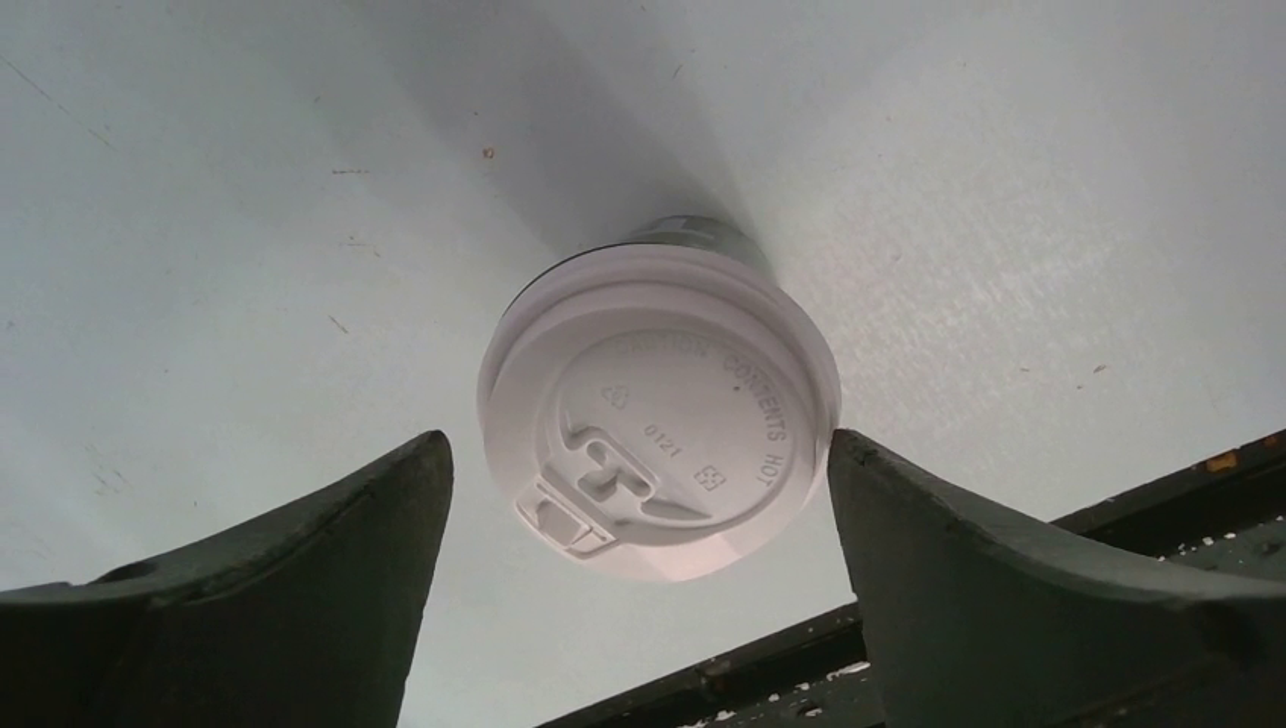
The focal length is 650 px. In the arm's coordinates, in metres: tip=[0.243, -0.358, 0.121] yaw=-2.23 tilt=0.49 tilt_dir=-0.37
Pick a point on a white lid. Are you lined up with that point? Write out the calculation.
White lid: pixel (658, 382)
Spot straight below the gripper: (642, 434)
Offset right in the picture ≈ 0.004 m
Offset up in the picture ≈ 0.014 m
Picture right, in the arm's axes = (cos(yaw), sin(yaw)) = (cos(-2.23), sin(-2.23)) = (-0.612, -0.790)
Picture up, in the arm's axes = (-sin(yaw), cos(yaw)) = (0.790, -0.612)
Move = offset right · picture right + offset up · picture up = 0.004 · (-0.612, -0.790) + 0.014 · (0.790, -0.612) = (0.009, -0.012) m
New position = tip + move = (0.243, -0.358) + (0.009, -0.012) = (0.252, -0.370) m
Length of the move = √(0.009² + (-0.012)²) = 0.015 m
Lined up (within 0.02 m)? 0.015 < 0.02, so yes
